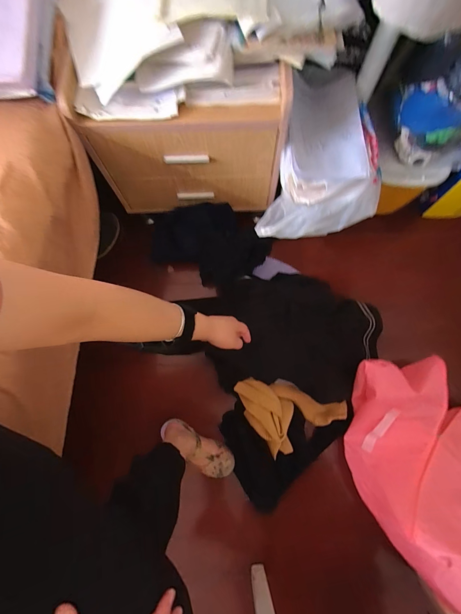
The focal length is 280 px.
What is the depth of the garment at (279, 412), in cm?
80.2
